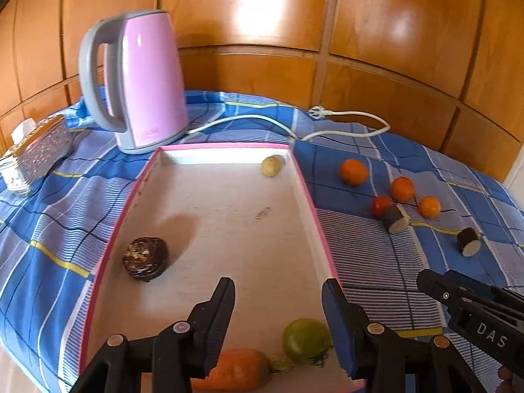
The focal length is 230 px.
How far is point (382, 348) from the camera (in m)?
0.06
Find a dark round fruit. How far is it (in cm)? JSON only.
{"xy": [144, 258], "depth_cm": 16.4}
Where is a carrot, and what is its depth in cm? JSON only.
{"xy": [238, 370], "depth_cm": 11.2}
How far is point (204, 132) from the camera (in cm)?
37.3
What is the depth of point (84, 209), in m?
0.22
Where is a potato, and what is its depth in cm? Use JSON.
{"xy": [273, 165], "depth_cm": 28.9}
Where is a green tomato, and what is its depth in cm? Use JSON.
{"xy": [304, 340], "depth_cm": 13.2}
